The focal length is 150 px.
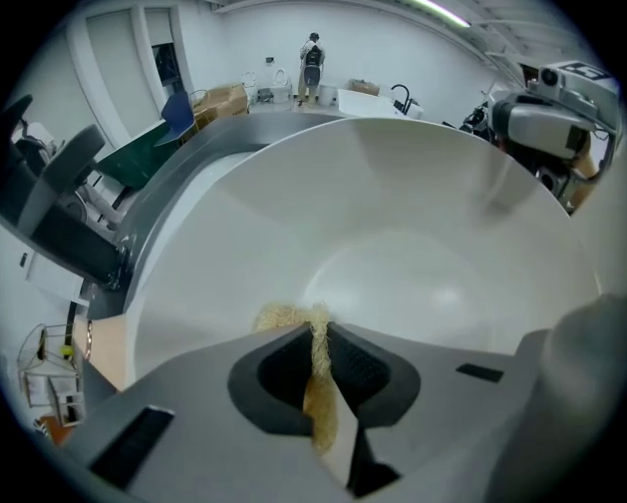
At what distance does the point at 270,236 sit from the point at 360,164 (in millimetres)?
104

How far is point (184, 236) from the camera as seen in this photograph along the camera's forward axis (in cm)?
8.0

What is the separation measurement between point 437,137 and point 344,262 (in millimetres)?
140

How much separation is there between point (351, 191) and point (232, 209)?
0.337ft

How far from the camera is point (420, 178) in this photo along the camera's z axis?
116 mm

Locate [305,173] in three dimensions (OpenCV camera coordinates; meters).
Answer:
(-0.007, -0.066, 0.118)

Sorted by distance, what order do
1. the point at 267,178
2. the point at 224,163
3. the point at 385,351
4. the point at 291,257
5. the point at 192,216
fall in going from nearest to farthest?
the point at 385,351 → the point at 192,216 → the point at 267,178 → the point at 291,257 → the point at 224,163

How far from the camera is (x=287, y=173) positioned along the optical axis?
0.369 ft

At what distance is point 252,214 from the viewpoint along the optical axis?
0.113 m

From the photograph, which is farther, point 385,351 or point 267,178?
point 267,178

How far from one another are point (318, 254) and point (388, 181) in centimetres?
9.8

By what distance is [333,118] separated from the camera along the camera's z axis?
11.08 inches

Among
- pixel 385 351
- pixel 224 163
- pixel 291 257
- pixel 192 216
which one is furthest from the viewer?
pixel 224 163

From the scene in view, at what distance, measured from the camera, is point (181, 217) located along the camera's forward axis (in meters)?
0.148

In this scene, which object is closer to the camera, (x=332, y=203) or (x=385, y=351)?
(x=385, y=351)

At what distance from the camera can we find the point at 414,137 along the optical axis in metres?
0.094

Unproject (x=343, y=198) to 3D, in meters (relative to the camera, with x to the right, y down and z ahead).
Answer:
(0.027, -0.049, 0.132)

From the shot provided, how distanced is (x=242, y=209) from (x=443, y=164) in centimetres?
17.8

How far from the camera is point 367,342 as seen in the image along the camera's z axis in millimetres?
69

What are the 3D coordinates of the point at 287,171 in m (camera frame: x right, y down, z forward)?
(-0.021, -0.065, 0.111)

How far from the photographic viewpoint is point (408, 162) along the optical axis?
112mm

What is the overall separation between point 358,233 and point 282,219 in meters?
0.071
